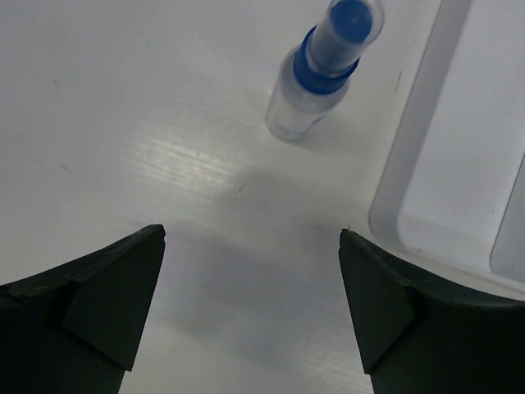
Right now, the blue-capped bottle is 3.0 inches from the gripper tips.
